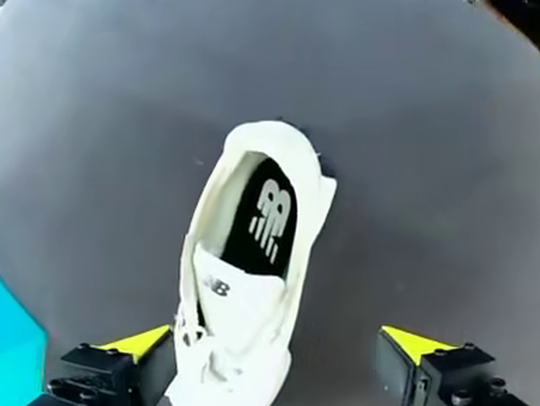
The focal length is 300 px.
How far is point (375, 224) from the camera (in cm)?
26.1
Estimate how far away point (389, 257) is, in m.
0.259
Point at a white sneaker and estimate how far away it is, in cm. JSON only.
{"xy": [262, 205], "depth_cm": 22.8}
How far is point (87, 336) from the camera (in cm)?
28.9
